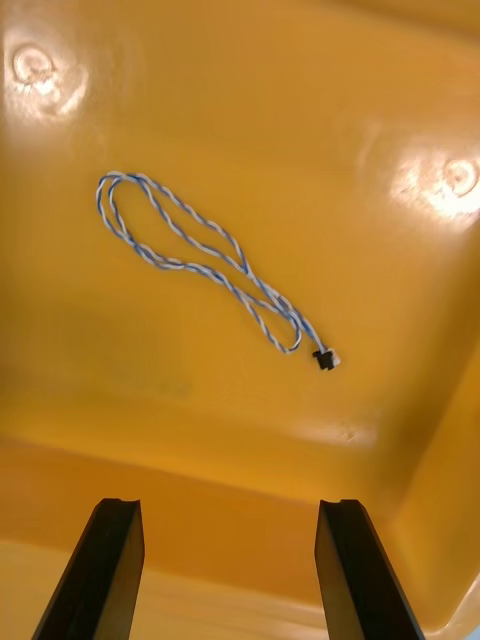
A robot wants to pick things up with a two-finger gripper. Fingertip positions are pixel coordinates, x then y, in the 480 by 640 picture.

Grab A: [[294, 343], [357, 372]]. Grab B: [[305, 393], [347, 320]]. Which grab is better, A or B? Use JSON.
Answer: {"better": "B", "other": "slips"}

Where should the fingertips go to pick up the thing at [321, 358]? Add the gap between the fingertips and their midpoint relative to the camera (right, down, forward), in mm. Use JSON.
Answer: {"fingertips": [[313, 382], [339, 332]], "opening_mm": 33, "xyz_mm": [53, 22, 222]}

